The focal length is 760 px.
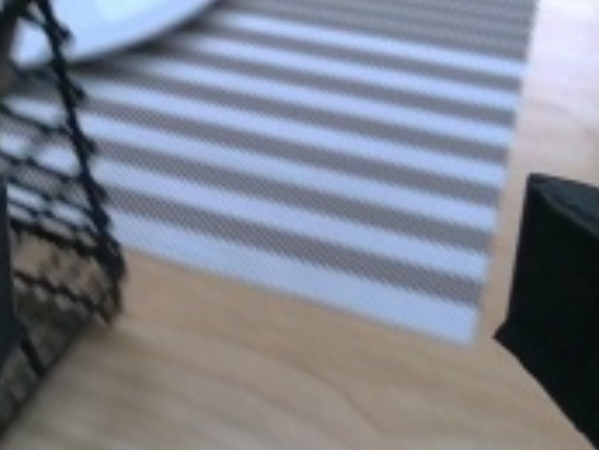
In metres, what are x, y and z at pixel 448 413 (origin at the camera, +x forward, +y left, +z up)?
(0.225, -0.041, -0.053)

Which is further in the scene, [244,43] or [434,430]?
[244,43]

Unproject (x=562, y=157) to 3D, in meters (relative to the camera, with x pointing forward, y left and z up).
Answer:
(0.296, -0.097, 0.026)

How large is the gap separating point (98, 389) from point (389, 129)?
15.1 centimetres

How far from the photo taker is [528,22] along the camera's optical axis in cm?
35.3

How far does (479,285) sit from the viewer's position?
10.04 inches

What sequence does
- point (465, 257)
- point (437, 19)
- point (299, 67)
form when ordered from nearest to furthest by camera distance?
1. point (465, 257)
2. point (299, 67)
3. point (437, 19)

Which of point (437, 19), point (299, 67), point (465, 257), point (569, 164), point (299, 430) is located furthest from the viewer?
point (437, 19)

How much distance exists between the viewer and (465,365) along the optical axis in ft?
0.774

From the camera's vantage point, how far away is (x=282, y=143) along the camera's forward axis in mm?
297

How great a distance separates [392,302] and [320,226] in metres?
0.039

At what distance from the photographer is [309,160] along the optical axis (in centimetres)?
29.1

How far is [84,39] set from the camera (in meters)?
0.317

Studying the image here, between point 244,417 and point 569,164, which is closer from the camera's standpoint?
point 244,417

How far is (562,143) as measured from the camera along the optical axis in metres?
0.301

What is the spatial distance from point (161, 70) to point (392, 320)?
0.511 feet

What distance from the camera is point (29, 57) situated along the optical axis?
0.312 m

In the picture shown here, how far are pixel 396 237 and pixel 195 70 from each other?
122mm

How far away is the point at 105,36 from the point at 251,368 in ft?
0.547

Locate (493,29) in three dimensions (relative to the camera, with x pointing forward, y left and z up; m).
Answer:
(0.348, -0.086, 0.089)

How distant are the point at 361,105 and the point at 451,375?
0.407 ft

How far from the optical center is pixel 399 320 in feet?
0.803
